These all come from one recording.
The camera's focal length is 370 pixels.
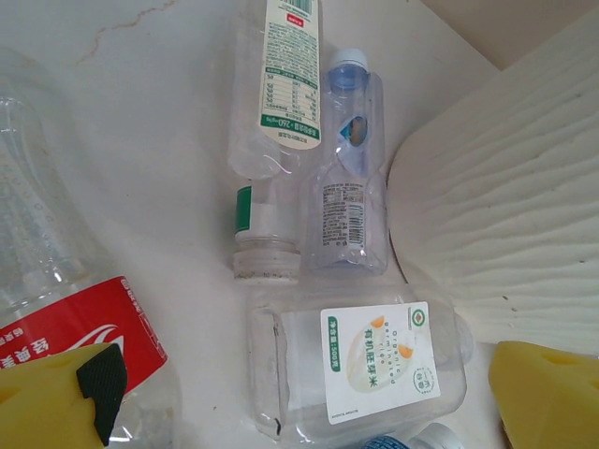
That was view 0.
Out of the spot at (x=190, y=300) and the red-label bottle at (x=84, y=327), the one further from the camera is the spot at (x=190, y=300).
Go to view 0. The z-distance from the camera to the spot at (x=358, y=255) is 22.8 centimeters.
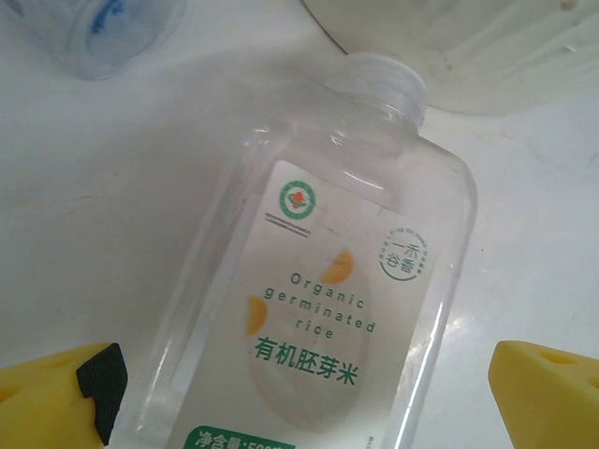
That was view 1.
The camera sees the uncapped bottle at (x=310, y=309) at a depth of 9.8 centimeters.
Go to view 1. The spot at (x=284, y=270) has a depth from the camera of 9.8 centimeters.
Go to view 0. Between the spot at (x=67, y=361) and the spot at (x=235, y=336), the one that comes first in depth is the spot at (x=67, y=361).
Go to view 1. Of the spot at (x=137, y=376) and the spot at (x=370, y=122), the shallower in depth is the spot at (x=370, y=122).
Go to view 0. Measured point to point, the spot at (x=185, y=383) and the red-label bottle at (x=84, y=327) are 8.6 centimeters apart.
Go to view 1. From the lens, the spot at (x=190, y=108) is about 14.7 centimeters away.
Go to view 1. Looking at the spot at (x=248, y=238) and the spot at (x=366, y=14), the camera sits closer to the spot at (x=248, y=238).
